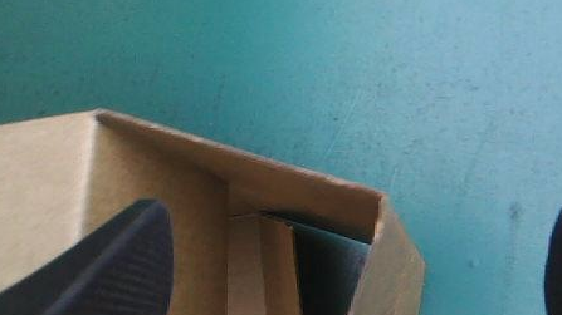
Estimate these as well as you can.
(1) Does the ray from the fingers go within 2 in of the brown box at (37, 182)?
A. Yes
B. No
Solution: B
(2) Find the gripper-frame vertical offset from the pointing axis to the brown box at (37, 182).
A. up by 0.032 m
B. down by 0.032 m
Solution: B
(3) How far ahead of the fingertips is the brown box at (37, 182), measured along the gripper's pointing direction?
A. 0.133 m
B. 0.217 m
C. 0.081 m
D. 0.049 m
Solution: C
